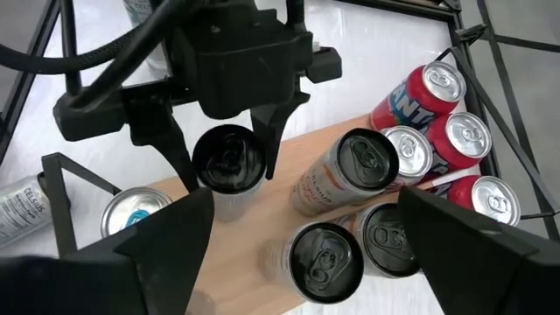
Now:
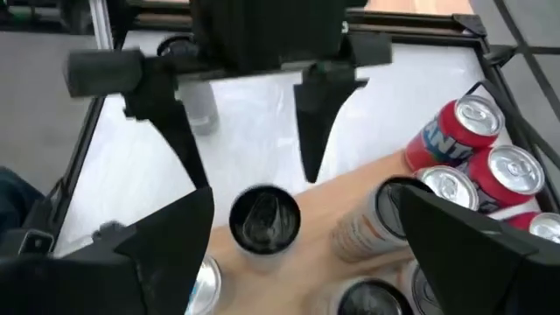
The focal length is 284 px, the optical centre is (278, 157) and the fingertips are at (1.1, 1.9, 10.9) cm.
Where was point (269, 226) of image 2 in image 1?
[234, 166]
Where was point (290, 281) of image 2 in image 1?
[249, 230]
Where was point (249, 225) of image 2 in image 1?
[214, 165]
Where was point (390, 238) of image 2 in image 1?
[349, 187]
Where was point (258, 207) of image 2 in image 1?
[223, 149]
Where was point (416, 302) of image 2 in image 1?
[365, 245]
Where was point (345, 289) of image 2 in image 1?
[299, 231]
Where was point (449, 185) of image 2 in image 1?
[408, 145]
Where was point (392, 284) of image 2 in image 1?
[344, 228]
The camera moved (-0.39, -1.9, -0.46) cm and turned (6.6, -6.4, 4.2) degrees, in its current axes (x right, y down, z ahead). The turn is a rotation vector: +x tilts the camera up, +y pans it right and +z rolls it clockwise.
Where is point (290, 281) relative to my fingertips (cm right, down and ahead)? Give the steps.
Match in image 1: (249, 230)
Lens distortion: small, but there's too little parallax to triangulate reliably
Depth by eye: about 34.2 cm
Right of the camera = (x - centre x) * depth / focal length = (290 - 278) * 34.2 / 284 = 1.4 cm
Down from the camera = (y - centre y) * depth / focal length = (281 - 157) * 34.2 / 284 = 14.9 cm
From the fingertips = (right, down, depth) - fingertips = (1.4, 14.9, 34.2) - (1.1, 1.9, 10.9) = (0.3, 13.0, 23.3) cm
Is that point where the fingertips would close? no
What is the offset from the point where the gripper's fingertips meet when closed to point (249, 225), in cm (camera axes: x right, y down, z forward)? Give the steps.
Match in image 1: (214, 165)
Lens distortion: small
With the camera's turn undone = (214, 165) rotated by (-6.6, 6.4, -4.2) degrees = (248, 201)
Disparity in y = 201 - 225 = -24 px
Pixels from centre = 201 - 157 = 44 px
Depth = (focal length * move down - pixels from centre * move ahead) / disparity = (284 * (-1.9) - 44 * (-0.46)) / (-24) = (-539.6 - (-20.24)) / (-24) = -519.36 / (-24) = 21.6 cm
Right of the camera = (x - centre x) * depth / focal length = (249 - 278) * 21.6 / 284 = -2.2 cm
Down from the camera = (y - centre y) * depth / focal length = (225 - 157) * 21.6 / 284 = 5.2 cm
From the fingertips = (right, down, depth) - fingertips = (-2.2, 5.2, 21.6) - (1.1, 1.9, 10.9) = (-3.3, 3.3, 10.7) cm
Is that point where the fingertips would close? no
